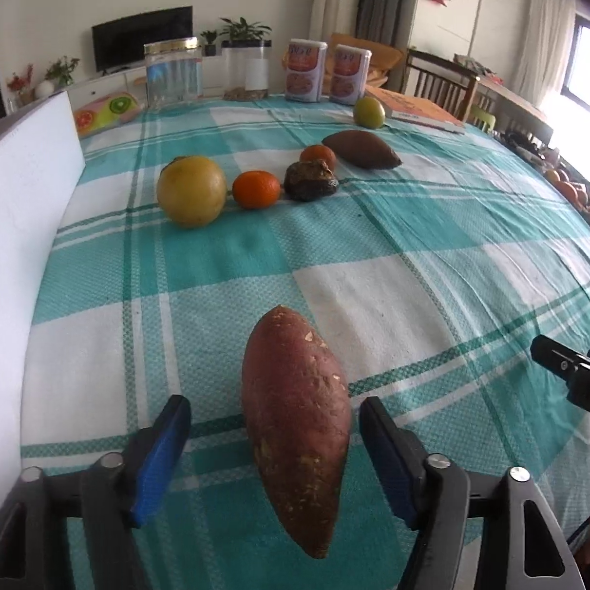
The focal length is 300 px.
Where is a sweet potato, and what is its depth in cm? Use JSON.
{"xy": [296, 409], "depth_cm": 9.2}
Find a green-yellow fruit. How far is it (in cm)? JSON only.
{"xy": [367, 112], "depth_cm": 33.8}
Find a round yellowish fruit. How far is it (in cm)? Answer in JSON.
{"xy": [191, 185], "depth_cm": 16.7}
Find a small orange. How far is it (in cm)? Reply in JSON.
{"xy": [256, 189], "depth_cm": 19.6}
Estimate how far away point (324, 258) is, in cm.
18.5
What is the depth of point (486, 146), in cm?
43.4
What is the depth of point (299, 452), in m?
0.09
